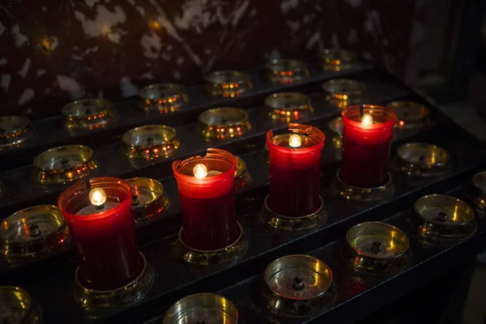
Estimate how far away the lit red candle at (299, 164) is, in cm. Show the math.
Edges: (295, 123), (295, 216)
True span: about 9.6 cm
Apparent span = 216 - 123 = 93 px
Focal length: about 460 px
Distance = focal length * true span / apparent span = 460 * 9.6 / 93 = 47.5 cm
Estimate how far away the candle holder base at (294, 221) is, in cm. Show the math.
Edges: (261, 213), (326, 215)
True span: about 6.9 cm
Apparent span = sqrt((326 - 261)^2 + (215 - 213)^2) = 65 px
Distance = focal length * true span / apparent span = 460 * 6.9 / 65 = 48.8 cm
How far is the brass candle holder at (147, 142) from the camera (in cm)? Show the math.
Edges: (123, 147), (177, 137)
True span: about 6.7 cm
Apparent span = sqrt((177 - 123)^2 + (147 - 137)^2) = 55 px
Distance = focal length * true span / apparent span = 460 * 6.7 / 55 = 56.0 cm
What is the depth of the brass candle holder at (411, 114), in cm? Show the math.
Edges: (387, 107), (427, 106)
True span: about 5.8 cm
Apparent span = sqrt((427 - 387)^2 + (107 - 106)^2) = 40 px
Distance = focal length * true span / apparent span = 460 * 5.8 / 40 = 66.7 cm
